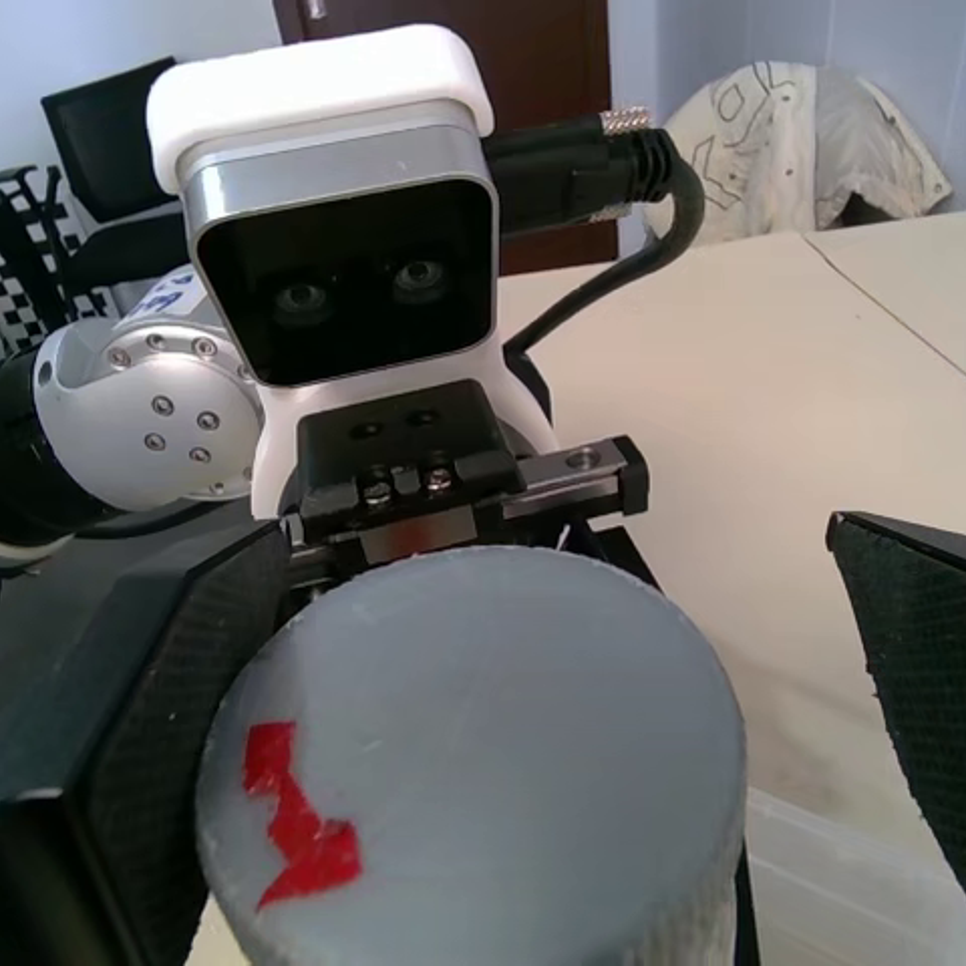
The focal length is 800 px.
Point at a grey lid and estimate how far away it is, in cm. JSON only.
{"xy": [518, 719], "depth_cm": 7.2}
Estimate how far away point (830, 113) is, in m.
1.13
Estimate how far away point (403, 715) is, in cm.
7.2
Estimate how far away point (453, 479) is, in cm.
13.2
